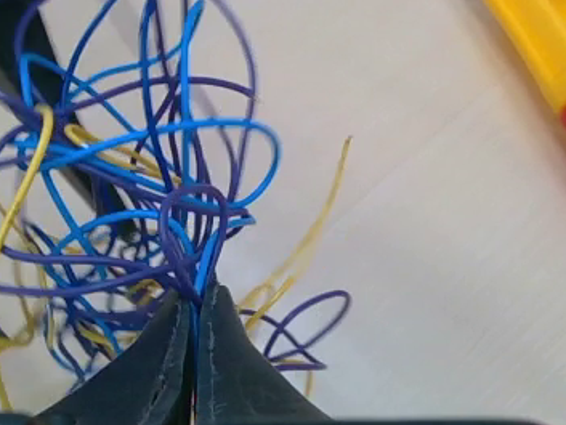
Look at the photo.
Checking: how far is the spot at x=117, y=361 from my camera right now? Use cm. 9.5
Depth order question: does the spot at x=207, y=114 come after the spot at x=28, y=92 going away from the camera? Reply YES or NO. YES
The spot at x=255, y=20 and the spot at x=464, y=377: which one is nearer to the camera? spot at x=464, y=377
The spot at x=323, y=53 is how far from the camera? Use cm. 45.0
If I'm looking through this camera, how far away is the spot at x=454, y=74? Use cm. 42.4
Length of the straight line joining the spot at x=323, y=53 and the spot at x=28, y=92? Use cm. 31.2
